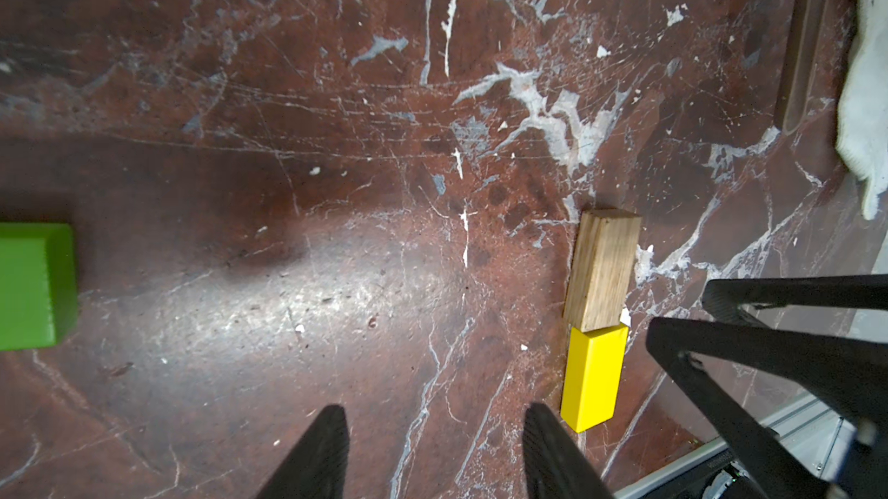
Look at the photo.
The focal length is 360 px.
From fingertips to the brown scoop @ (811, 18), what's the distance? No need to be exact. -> Around 11 in.
